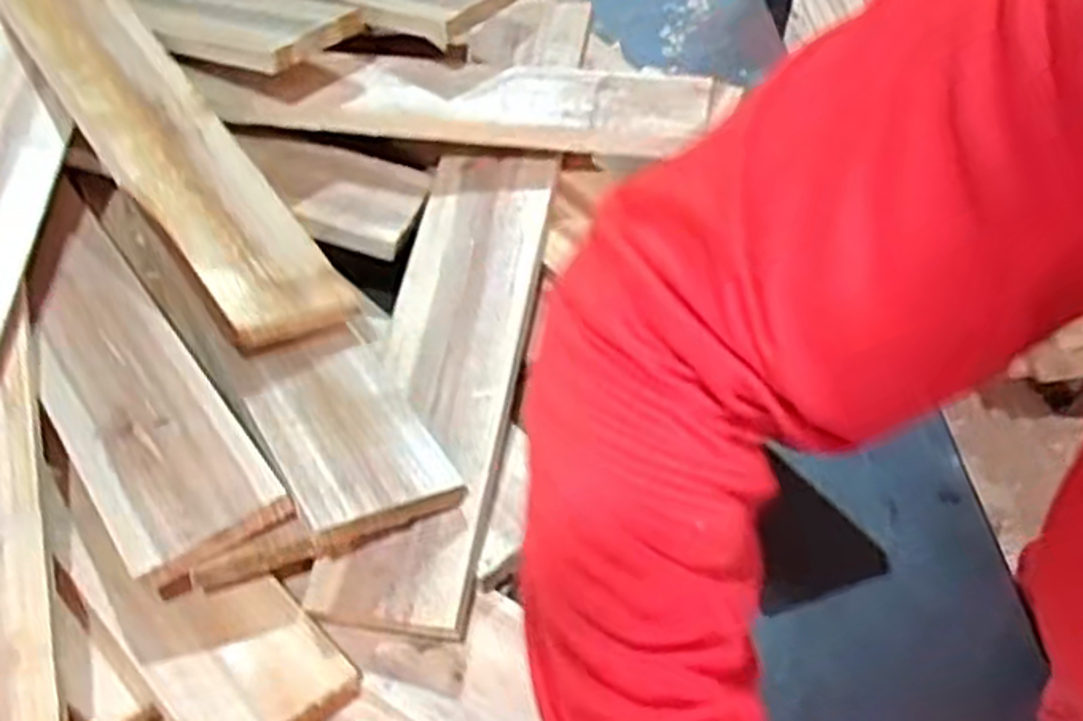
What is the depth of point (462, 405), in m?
0.555
